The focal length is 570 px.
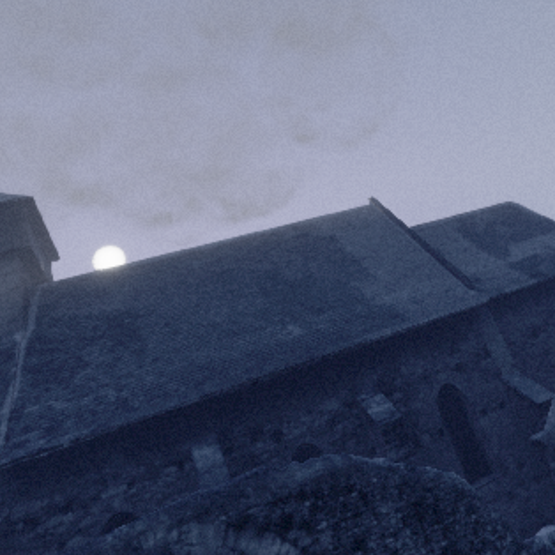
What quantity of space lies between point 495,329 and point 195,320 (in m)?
9.11

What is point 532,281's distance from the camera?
1747 cm

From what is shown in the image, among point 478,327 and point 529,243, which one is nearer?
point 478,327

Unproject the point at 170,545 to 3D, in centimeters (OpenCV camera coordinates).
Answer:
(-157, 421, 1024)

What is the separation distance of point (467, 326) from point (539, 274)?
3582 millimetres

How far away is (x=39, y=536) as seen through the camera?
46.4 ft

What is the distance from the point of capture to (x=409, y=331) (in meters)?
16.1

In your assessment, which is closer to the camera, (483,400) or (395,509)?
(395,509)

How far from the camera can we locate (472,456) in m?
15.7

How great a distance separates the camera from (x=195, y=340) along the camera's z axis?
676 inches

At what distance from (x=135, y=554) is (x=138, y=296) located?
1022 cm

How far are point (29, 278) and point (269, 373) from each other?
9.90 metres

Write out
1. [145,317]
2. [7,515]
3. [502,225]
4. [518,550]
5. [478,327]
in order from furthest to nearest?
[502,225] > [145,317] > [478,327] > [7,515] > [518,550]

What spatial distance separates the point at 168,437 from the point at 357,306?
248 inches

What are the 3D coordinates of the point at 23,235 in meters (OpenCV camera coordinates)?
(-7.66, -1.46, 19.30)

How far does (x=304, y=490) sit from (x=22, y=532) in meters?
7.06

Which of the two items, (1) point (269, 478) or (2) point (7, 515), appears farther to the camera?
(2) point (7, 515)

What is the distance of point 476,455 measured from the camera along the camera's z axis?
15749mm

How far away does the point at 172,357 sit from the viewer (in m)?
16.7

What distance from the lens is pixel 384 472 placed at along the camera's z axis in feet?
34.7

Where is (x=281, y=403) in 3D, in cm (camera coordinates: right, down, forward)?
(26, 320, 1554)

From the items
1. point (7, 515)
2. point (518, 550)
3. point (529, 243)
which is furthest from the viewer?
point (529, 243)

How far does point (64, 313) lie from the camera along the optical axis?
62.6ft
